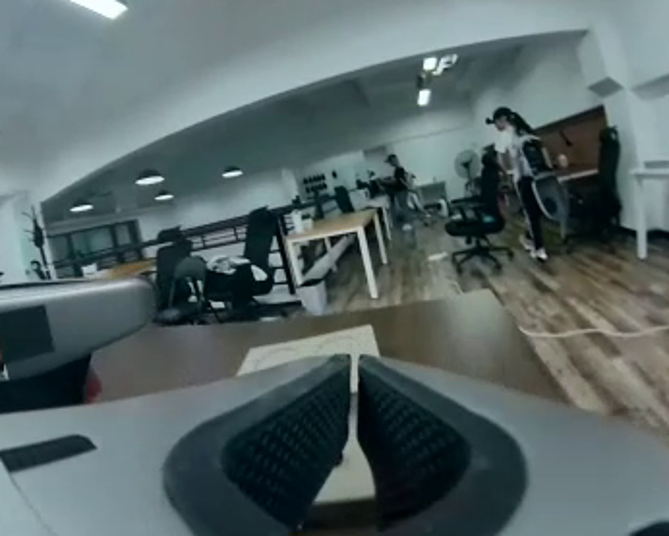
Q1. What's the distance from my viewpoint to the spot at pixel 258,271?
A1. about 254.2 cm

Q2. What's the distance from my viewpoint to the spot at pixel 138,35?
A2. about 242.6 cm

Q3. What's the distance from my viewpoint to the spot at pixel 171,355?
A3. about 70.7 cm

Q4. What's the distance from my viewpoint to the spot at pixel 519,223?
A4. about 369.0 cm

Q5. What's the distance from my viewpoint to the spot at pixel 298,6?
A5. about 204.1 cm

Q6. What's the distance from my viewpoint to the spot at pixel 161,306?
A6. about 242.6 cm

